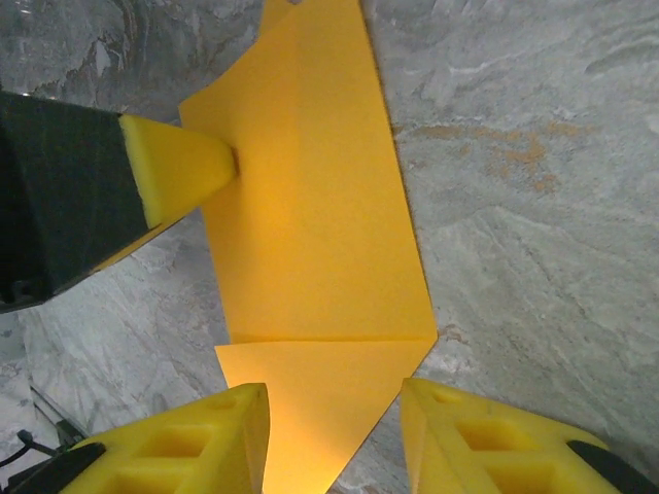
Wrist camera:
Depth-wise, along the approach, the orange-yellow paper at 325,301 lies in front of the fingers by 0.043 metres.
